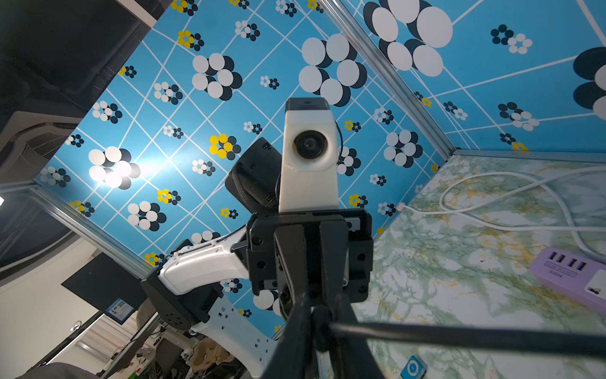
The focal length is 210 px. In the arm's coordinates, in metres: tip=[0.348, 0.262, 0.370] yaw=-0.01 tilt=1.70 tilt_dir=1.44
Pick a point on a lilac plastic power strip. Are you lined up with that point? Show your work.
Lilac plastic power strip: at (562, 279)
Spot straight below the gripper: below the picture
Gap right in the picture ≈ 0.164 m
Gap up in the picture ≈ 0.177 m
Picture right, in the arm's axes = (cos(yaw), sin(yaw)) = (cos(-0.01), sin(-0.01)) = (1.000, -0.010)
Picture up, in the arm's axes = (-sin(yaw), cos(yaw)) = (0.010, 1.000)
Move = gap right × picture right + gap up × picture up = 0.164 × (1.000, -0.010) + 0.177 × (0.010, 1.000) = (0.166, 0.175) m
Goal = tip + move = (0.348, 0.262) + (0.166, 0.175) = (0.514, 0.437) m
Length of the move = √(0.166² + 0.175²) = 0.241 m
Lined up (within 0.02 m)? 0.241 ≥ 0.02, so no
